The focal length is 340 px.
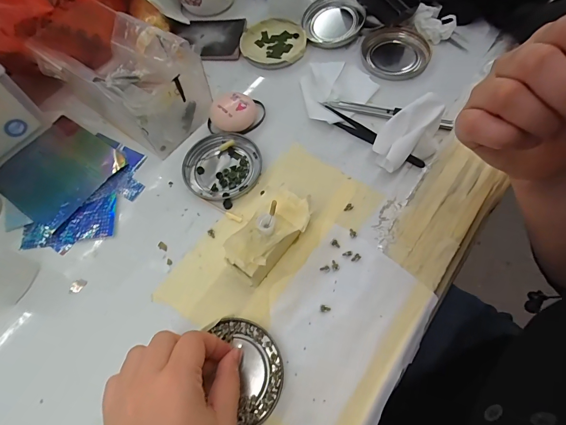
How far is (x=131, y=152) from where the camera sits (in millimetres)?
366

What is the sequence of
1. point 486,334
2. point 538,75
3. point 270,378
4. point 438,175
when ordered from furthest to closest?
point 486,334, point 438,175, point 270,378, point 538,75

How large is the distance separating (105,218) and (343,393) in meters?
0.27

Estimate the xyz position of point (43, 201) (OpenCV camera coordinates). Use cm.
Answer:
(-24.2, -1.1, 34.2)

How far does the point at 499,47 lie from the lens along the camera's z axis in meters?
0.40

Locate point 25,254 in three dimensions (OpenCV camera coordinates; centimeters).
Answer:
(-24.4, 4.0, 31.9)

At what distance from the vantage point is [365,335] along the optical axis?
0.27 metres

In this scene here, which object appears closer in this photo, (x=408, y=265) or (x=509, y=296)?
(x=408, y=265)

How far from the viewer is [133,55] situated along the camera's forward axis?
1.222 feet

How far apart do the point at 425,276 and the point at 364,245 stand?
0.06 meters

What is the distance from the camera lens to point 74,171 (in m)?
0.35

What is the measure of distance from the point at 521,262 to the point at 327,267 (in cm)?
98.4

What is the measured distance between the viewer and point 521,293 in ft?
3.20

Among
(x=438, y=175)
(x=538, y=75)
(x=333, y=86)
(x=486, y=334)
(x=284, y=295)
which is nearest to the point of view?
(x=538, y=75)

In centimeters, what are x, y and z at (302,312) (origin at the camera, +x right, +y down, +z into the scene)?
(1.6, 8.3, 28.0)

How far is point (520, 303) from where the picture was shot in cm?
96.4

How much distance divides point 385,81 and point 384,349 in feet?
0.94

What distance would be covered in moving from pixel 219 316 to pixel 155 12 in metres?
0.37

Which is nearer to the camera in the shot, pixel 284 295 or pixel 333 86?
pixel 284 295

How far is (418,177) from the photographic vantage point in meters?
0.33

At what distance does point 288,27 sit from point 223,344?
380mm

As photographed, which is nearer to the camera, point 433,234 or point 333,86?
point 433,234

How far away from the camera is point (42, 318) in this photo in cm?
29.4
